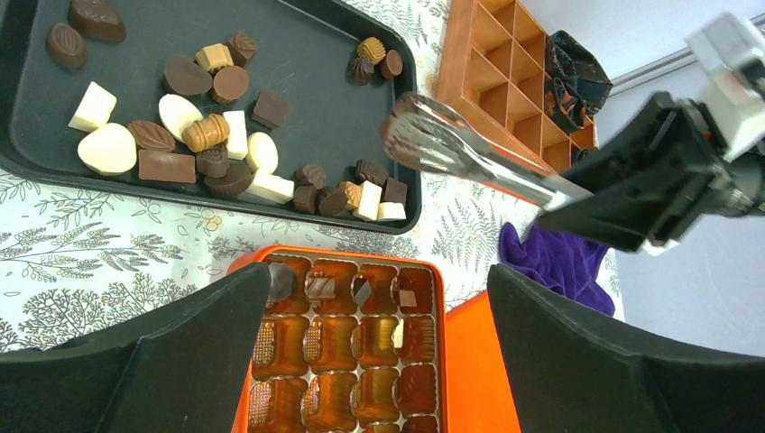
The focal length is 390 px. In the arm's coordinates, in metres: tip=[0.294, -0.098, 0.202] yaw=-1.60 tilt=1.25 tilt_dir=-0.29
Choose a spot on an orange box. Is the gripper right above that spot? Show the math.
Orange box: at (314, 263)
Going straight down, the gripper lands at: (224, 301)
Error right in the image ≈ 0.053 m
Error up in the image ≈ 0.031 m
Image right, in the arm's axes = (cos(yaw), sin(yaw)) = (cos(-1.60), sin(-1.60)) = (-0.029, -1.000)
Image up, in the arm's axes = (-sin(yaw), cos(yaw)) = (1.000, -0.029)
Move = error right × image right + error up × image up = 0.053 × (-0.029, -1.000) + 0.031 × (1.000, -0.029) = (0.029, -0.054) m
Target = tip + move = (0.294, -0.098) + (0.029, -0.054) = (0.323, -0.152) m
Length of the move = √(0.029² + (-0.054)²) = 0.061 m
Lined up (within 0.02 m)? 0.061 ≥ 0.02, so no
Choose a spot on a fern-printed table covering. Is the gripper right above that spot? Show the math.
Fern-printed table covering: at (107, 254)
Going straight down, the gripper lands at: (224, 301)
Error right in the image ≈ -0.079 m
Error up in the image ≈ 0.026 m
Image right, in the arm's axes = (cos(yaw), sin(yaw)) = (cos(-1.60), sin(-1.60)) = (-0.029, -1.000)
Image up, in the arm's axes = (-sin(yaw), cos(yaw)) = (1.000, -0.029)
Move = error right × image right + error up × image up = -0.079 × (-0.029, -1.000) + 0.026 × (1.000, -0.029) = (0.028, 0.078) m
Target = tip + move = (0.294, -0.098) + (0.028, 0.078) = (0.322, -0.020) m
Length of the move = √(0.028² + 0.078²) = 0.083 m
Lined up (within 0.02 m)? 0.083 ≥ 0.02, so no
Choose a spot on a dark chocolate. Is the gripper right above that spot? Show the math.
Dark chocolate: at (65, 44)
Going straight down, the gripper lands at: (224, 301)
Error right in the image ≈ -0.127 m
Error up in the image ≈ 0.158 m
Image right, in the arm's axes = (cos(yaw), sin(yaw)) = (cos(-1.60), sin(-1.60)) = (-0.029, -1.000)
Image up, in the arm's axes = (-sin(yaw), cos(yaw)) = (1.000, -0.029)
Move = error right × image right + error up × image up = -0.127 × (-0.029, -1.000) + 0.158 × (1.000, -0.029) = (0.162, 0.122) m
Target = tip + move = (0.294, -0.098) + (0.162, 0.122) = (0.456, 0.024) m
Length of the move = √(0.162² + 0.122²) = 0.203 m
Lined up (within 0.02 m)? 0.203 ≥ 0.02, so no
